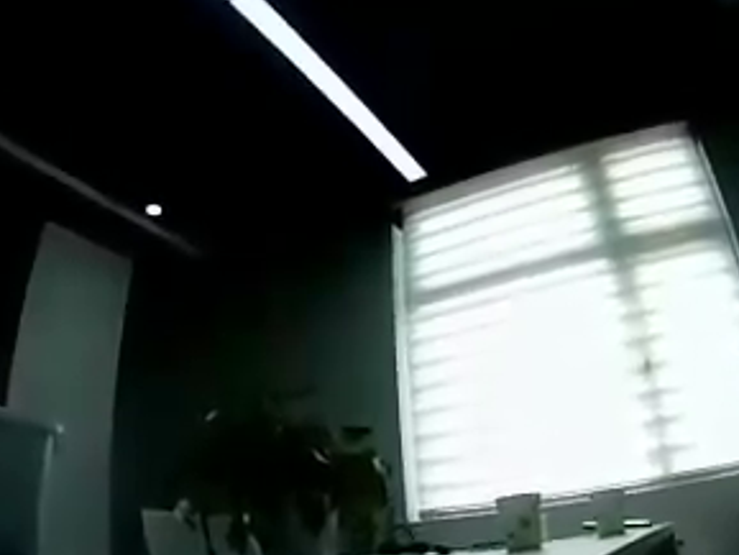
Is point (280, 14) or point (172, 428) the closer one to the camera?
point (280, 14)

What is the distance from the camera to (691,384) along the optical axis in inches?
74.24

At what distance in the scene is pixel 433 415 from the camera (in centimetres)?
254.9

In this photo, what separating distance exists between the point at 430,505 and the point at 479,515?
0.283 m

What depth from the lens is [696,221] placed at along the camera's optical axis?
7.151ft

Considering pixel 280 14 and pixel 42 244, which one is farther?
pixel 42 244

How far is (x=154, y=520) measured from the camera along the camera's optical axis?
1.373 metres

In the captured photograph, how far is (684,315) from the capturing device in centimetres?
202.9

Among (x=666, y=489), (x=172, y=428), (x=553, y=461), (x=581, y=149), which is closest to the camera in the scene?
(x=666, y=489)

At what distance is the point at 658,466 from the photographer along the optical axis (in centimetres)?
182.2

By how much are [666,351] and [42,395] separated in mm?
3181

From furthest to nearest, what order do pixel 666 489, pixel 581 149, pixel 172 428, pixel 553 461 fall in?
pixel 172 428
pixel 581 149
pixel 553 461
pixel 666 489

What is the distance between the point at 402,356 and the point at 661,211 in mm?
1484

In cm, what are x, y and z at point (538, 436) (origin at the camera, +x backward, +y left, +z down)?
(-219.0, -72.7, 68.4)

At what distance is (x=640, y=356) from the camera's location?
207.2 cm

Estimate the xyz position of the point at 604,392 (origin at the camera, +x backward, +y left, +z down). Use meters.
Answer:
(-2.100, -0.994, 0.474)

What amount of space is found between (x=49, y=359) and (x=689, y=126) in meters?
3.676

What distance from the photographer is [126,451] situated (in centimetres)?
296.2

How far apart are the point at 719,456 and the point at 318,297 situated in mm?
2304

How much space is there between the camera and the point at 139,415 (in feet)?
10.358

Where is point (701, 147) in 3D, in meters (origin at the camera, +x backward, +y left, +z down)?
(-2.291, -1.598, -0.734)

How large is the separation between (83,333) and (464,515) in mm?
2454

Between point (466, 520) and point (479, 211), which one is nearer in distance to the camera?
point (466, 520)
